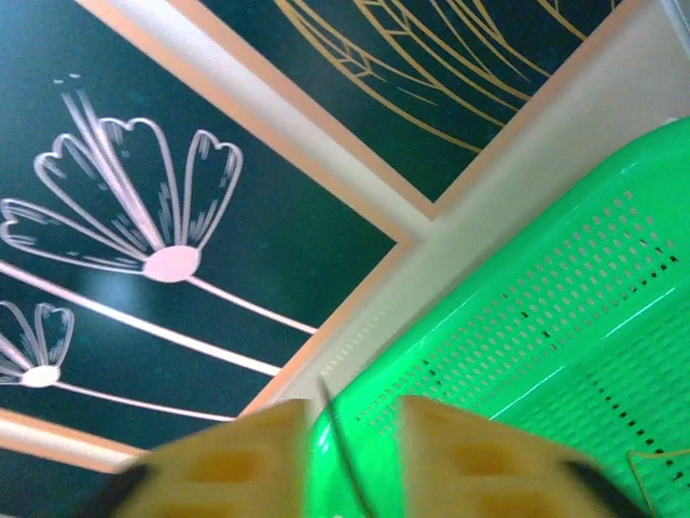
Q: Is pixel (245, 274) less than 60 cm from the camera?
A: yes
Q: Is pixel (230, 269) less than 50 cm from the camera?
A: yes
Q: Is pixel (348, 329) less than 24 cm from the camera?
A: no
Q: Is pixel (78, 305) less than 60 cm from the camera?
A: yes
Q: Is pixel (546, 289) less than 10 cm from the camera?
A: no
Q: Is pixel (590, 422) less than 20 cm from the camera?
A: no
